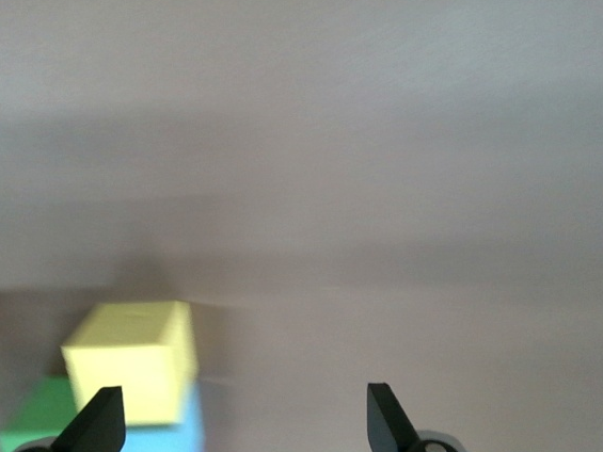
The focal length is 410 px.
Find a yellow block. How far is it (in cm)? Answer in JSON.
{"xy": [137, 346], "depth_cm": 25.7}
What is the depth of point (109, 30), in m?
0.251
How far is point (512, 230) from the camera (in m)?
0.293
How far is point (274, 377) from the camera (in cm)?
33.7
